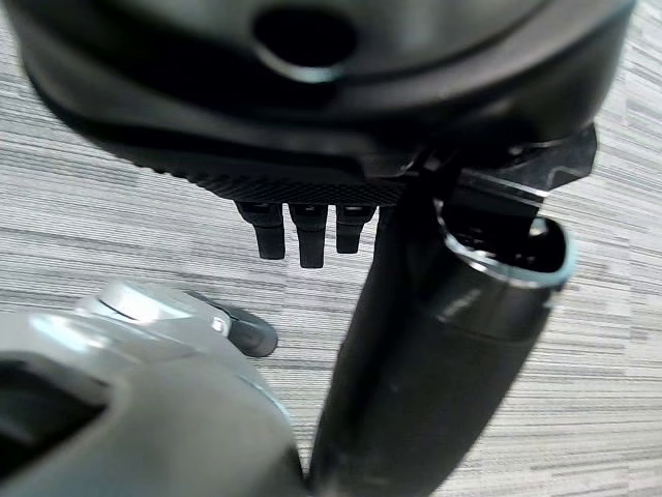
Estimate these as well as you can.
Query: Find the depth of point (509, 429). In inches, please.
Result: roughly 27.2 inches
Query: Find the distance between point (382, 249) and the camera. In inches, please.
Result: roughly 3.1 inches
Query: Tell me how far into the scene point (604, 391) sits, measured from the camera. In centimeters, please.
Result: roughly 75.9 centimeters
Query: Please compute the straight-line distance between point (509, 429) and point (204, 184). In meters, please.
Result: roughly 0.830 meters
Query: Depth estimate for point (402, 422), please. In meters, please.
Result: roughly 0.079 meters
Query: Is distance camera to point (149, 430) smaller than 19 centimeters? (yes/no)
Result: yes
